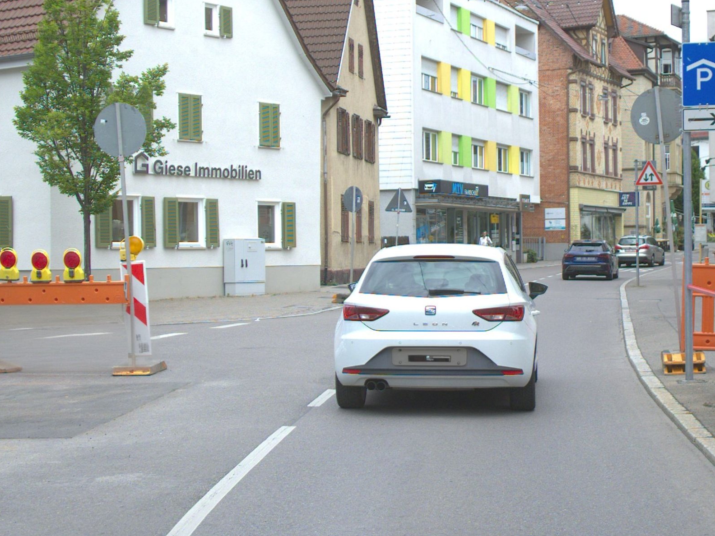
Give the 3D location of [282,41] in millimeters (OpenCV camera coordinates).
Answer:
(-1903, -5743, 39489)

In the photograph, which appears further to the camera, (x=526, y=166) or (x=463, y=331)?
(x=526, y=166)

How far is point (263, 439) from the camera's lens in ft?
37.5

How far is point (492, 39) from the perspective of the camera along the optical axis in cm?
7196

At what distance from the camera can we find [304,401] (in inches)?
561

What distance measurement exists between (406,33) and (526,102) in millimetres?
14239

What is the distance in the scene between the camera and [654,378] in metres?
15.8

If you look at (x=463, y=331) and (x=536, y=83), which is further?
(x=536, y=83)

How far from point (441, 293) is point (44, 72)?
2089 cm

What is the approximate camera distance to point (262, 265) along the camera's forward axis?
38.2 metres

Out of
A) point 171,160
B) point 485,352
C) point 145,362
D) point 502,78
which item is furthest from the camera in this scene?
point 502,78

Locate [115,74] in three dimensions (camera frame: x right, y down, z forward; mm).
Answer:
(-4883, -3891, 31269)

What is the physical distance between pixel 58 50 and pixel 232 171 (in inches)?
327

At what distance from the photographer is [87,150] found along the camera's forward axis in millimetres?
34113

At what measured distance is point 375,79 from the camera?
51617 mm

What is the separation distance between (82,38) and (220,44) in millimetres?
7042

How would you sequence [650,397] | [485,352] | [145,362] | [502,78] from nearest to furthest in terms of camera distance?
1. [485,352]
2. [650,397]
3. [145,362]
4. [502,78]

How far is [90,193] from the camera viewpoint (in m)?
31.1

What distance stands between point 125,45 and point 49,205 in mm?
4165

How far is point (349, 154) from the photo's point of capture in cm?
4723

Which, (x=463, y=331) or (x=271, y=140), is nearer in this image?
(x=463, y=331)

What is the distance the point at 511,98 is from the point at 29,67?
144 feet

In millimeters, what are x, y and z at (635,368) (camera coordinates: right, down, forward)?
(3240, 1163, 18030)
